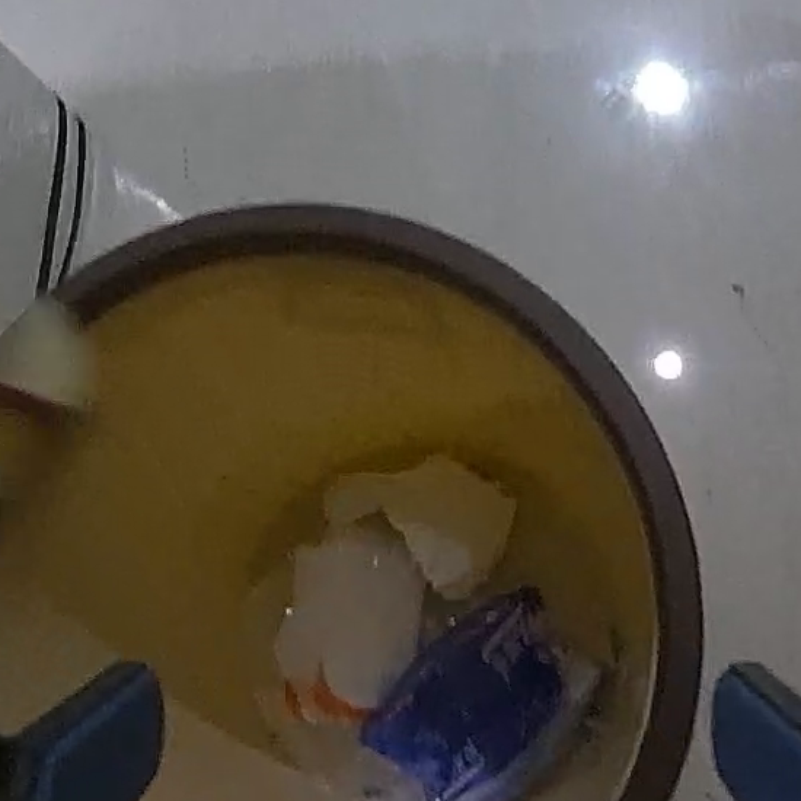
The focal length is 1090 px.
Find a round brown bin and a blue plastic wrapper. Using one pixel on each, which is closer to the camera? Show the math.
Round brown bin: at (274, 353), depth ≈ 40.5 cm
Blue plastic wrapper: at (484, 708), depth ≈ 50.7 cm
Compare the depths: 40.5 < 50.7
Closer: round brown bin
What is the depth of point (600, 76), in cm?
60.4
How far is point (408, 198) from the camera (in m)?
0.607
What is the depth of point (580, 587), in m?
0.514
